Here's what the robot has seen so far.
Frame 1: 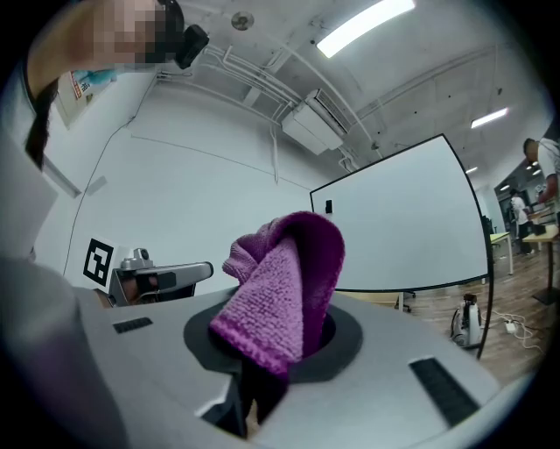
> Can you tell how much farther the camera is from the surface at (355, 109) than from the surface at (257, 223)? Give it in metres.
roughly 0.44 m
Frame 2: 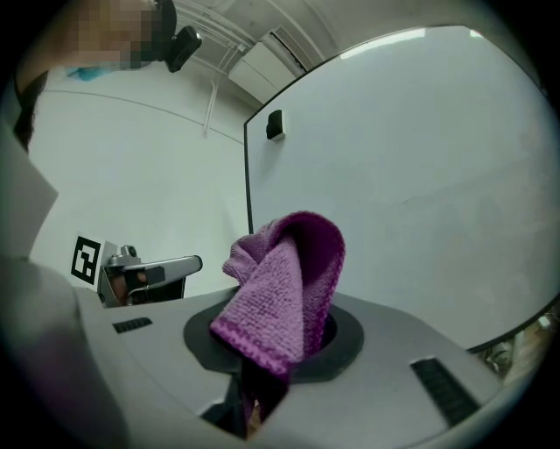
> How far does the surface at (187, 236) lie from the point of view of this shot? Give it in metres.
roughly 0.63 m
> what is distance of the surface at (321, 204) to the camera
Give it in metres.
roughly 0.28 m
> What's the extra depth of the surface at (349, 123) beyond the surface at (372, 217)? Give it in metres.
roughly 0.04 m
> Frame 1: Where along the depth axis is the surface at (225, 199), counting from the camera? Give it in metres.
roughly 1.17 m
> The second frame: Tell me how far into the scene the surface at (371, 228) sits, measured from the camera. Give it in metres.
roughly 0.21 m
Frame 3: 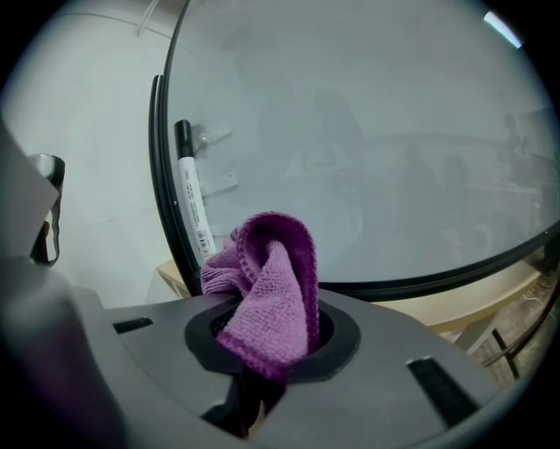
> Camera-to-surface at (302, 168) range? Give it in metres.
roughly 0.25 m
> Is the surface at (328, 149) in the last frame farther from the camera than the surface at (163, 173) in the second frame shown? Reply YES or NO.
NO
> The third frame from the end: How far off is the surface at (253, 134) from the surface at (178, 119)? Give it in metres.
roughly 0.98 m
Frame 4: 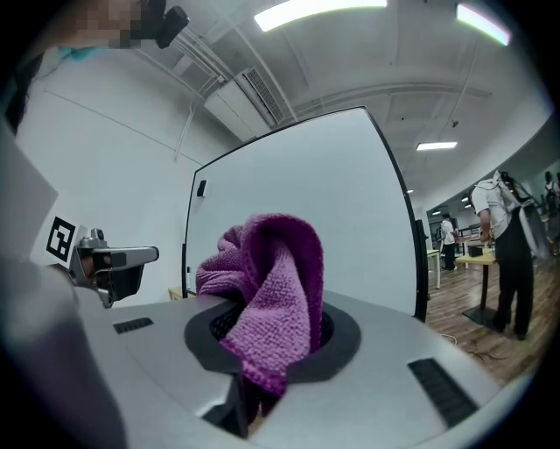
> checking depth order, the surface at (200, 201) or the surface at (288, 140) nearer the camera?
the surface at (288, 140)
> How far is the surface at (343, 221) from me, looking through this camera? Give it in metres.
roughly 0.42 m
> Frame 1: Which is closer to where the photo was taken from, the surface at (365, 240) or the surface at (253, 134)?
the surface at (365, 240)
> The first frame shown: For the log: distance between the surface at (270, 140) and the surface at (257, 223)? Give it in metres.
roughly 1.37 m
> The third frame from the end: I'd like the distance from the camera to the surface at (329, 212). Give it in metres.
roughly 0.27 m
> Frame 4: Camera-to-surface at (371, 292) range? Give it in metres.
roughly 0.33 m
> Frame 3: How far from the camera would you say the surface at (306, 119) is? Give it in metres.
roughly 0.23 m
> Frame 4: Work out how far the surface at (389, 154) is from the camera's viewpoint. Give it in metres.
roughly 0.38 m
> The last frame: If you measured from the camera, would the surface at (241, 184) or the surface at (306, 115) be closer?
the surface at (241, 184)
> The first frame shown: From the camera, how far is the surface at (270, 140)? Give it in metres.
roughly 1.84 m
